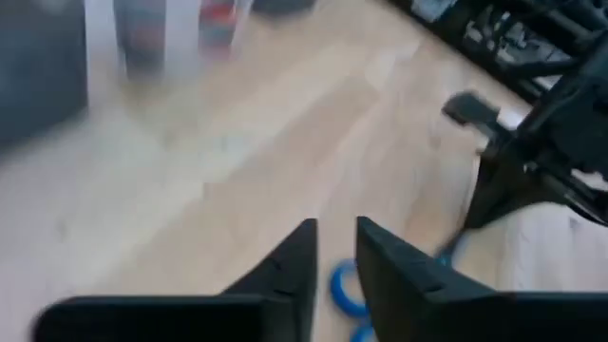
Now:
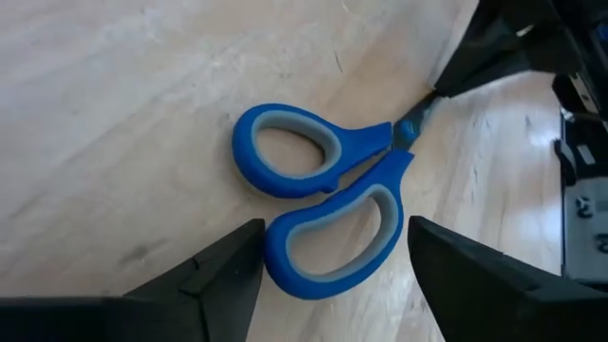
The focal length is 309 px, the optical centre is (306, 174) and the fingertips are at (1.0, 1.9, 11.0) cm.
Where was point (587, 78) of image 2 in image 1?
[584, 203]
